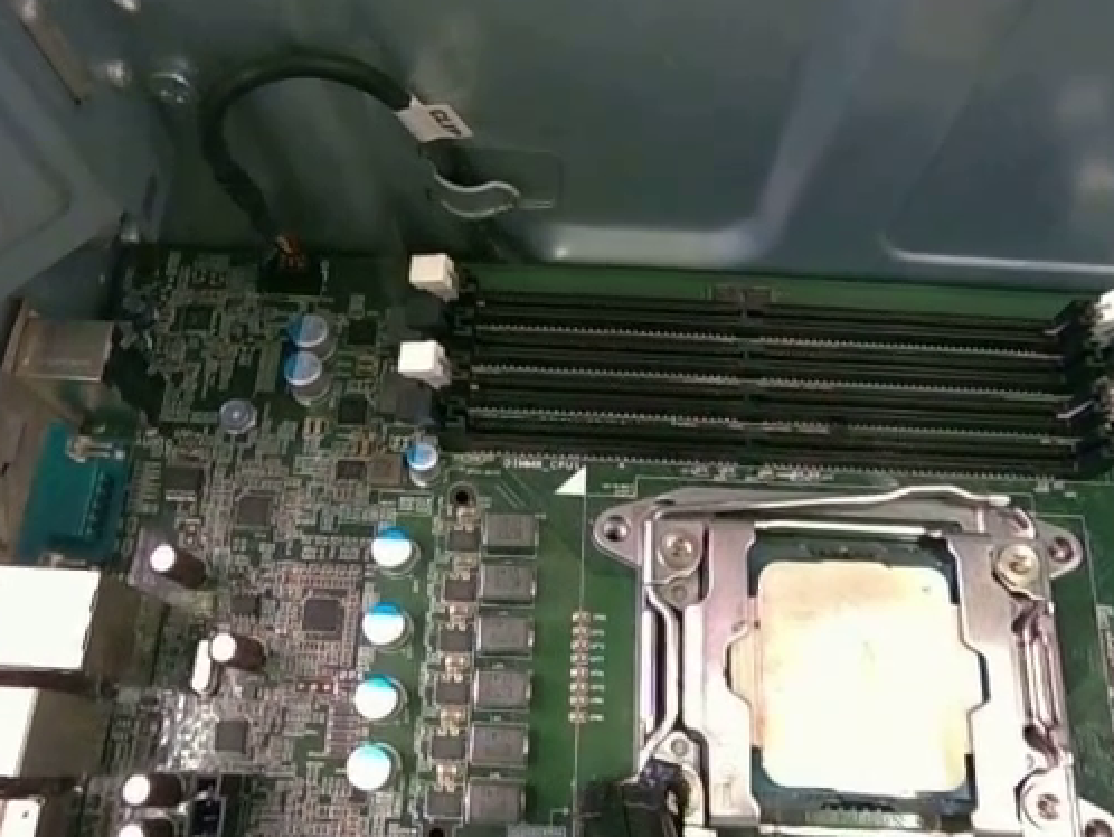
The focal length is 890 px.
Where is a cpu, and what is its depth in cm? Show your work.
Location: (855, 676)
Edges: (730, 678), (980, 678)
Size in the image = 980 − 730 = 250 px
True size ≈ 5.0 cm
Depth = focal length × true size ÷ size in the image = 890 × 5.0 ÷ 250 = 17.8 cm
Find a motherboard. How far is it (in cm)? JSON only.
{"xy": [305, 621], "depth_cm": 17.8}
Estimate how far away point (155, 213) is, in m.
0.165
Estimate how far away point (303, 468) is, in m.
0.189
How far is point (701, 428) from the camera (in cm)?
19.2
